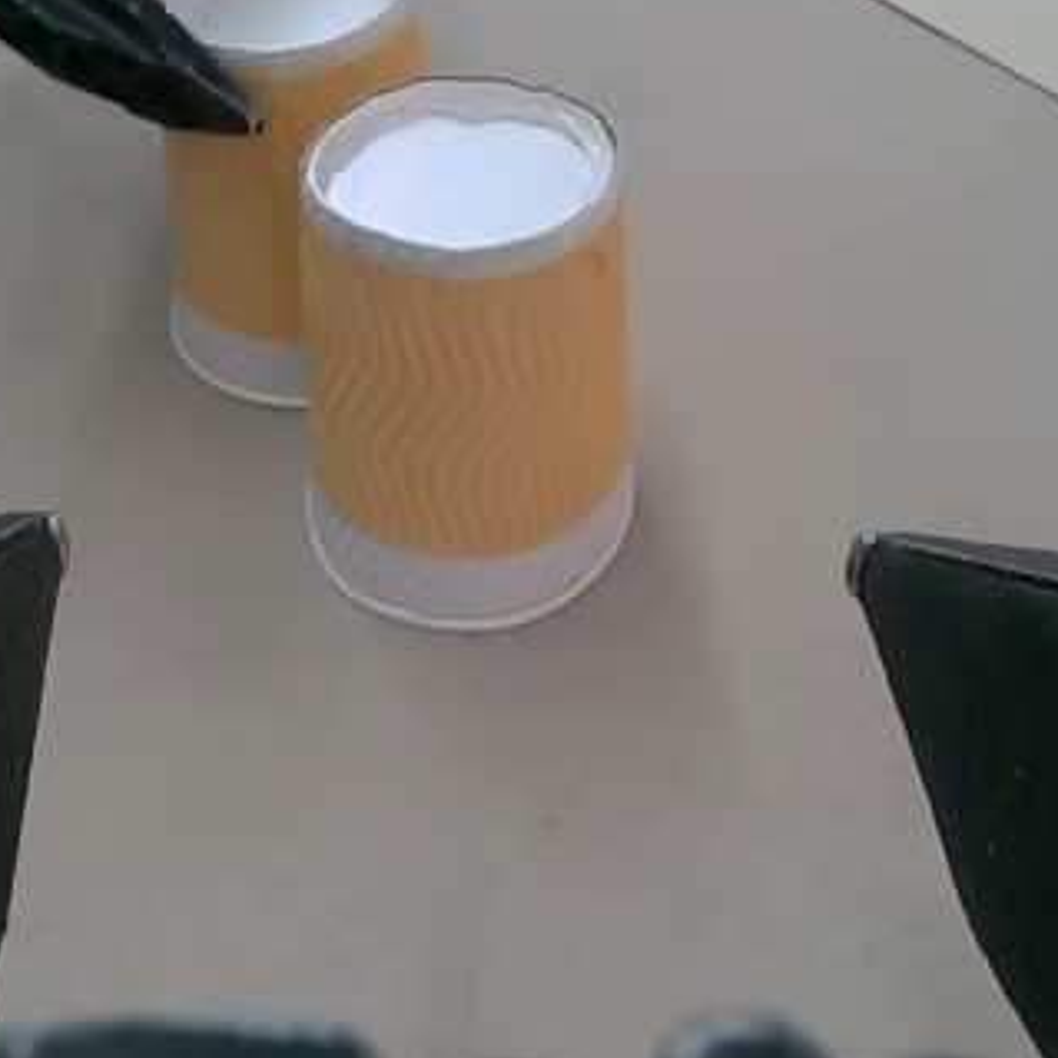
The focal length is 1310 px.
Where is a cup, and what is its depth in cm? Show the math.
Location: (469, 505)
Opposite edges: (459, 80), (474, 630)
Apparent size = sqrt((474 - 459)**2 + (630 - 80)**2) = 550 px
Actual size ~ 10.9 cm
Depth = focal length * actual size / apparent size = 1310 * 10.9 / 550 = 26.0 cm
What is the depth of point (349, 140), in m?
0.231
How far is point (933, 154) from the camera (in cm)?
37.0
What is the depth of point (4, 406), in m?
0.323
